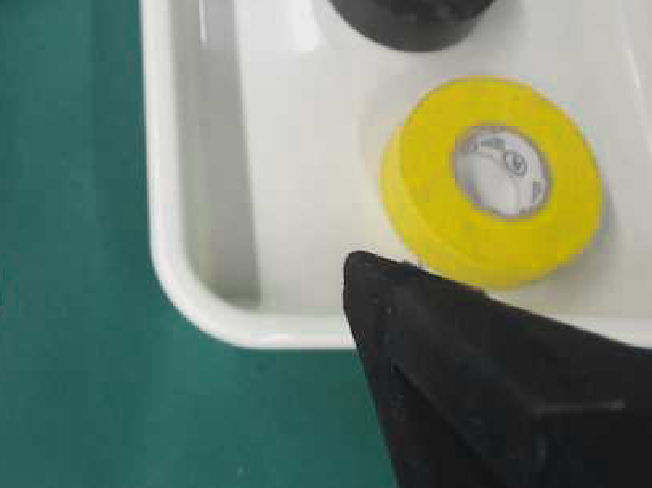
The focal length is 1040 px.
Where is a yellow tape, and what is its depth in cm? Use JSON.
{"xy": [495, 128], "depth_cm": 35.7}
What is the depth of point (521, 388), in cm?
9.3
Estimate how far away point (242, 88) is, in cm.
36.6
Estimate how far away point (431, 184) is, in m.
0.343
